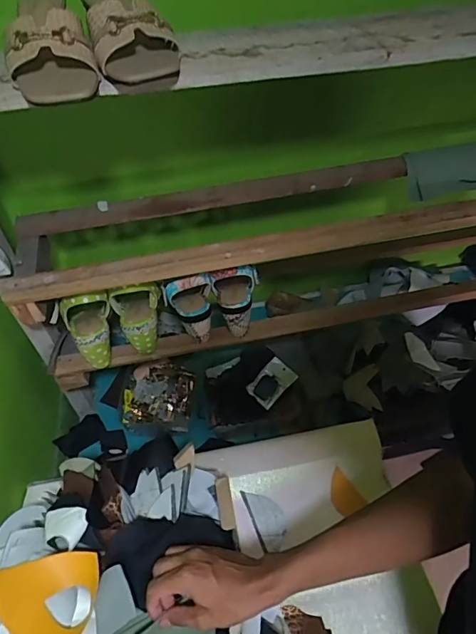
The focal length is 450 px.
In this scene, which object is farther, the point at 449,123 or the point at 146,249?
the point at 146,249

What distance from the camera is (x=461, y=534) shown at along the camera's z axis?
0.448 metres

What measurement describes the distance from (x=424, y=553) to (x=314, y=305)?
73.0 cm

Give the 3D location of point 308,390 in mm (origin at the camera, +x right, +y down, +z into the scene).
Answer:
(149, 155, 950)

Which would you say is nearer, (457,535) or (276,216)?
(457,535)

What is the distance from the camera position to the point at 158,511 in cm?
61.0

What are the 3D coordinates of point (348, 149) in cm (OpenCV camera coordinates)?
(22.3, -33.8, 90.7)

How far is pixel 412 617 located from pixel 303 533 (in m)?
0.179

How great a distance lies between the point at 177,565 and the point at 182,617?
0.178ft

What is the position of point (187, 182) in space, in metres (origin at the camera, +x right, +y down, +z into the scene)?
(-0.107, -0.282, 0.947)

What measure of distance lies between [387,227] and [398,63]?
0.828 ft

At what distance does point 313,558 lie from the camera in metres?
0.466

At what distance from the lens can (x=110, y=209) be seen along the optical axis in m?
0.777

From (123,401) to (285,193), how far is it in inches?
21.59

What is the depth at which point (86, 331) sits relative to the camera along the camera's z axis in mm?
737

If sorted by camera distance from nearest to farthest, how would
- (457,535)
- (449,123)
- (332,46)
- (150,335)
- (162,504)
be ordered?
(457,535)
(332,46)
(162,504)
(150,335)
(449,123)

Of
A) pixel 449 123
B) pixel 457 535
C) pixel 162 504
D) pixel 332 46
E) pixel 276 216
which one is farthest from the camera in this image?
pixel 276 216

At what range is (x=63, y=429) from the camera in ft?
3.297

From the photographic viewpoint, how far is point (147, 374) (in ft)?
3.276

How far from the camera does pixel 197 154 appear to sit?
33.14 inches

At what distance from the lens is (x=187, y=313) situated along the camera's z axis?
748mm

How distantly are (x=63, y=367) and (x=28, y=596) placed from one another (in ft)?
1.263

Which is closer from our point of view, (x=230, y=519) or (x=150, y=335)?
(x=230, y=519)
